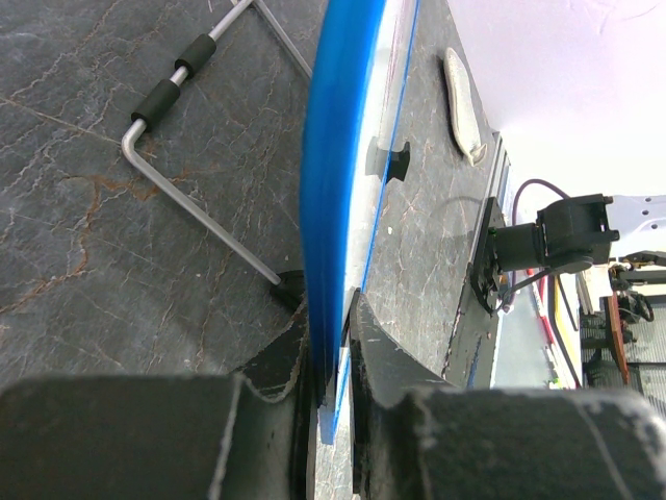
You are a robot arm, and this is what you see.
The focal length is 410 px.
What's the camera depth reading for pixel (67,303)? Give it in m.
0.147
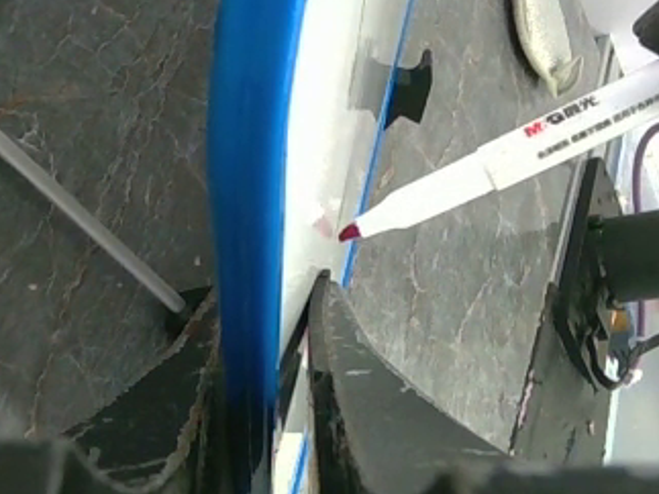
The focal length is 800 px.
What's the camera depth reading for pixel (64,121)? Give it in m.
0.217
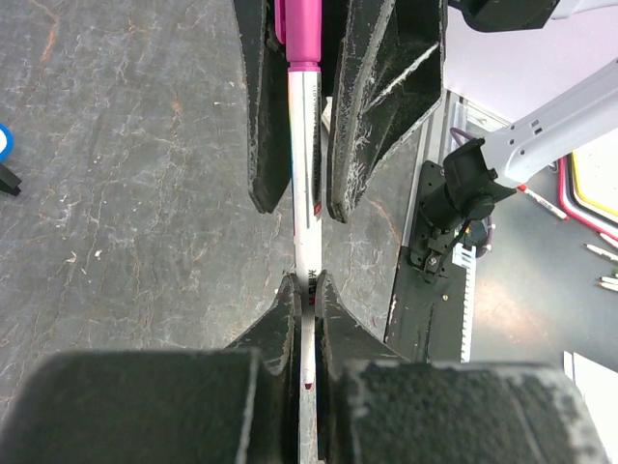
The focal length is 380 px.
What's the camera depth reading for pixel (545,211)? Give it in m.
0.705
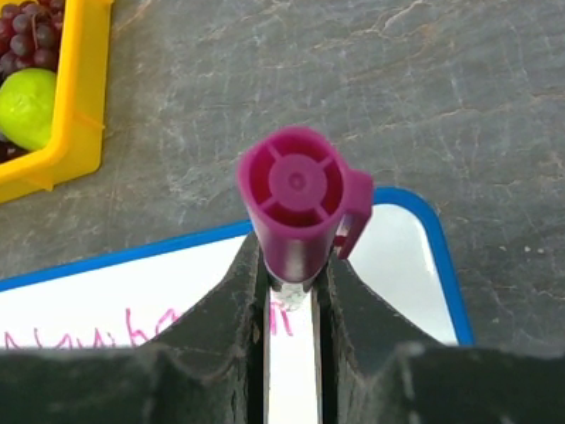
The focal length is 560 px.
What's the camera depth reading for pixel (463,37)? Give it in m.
0.376
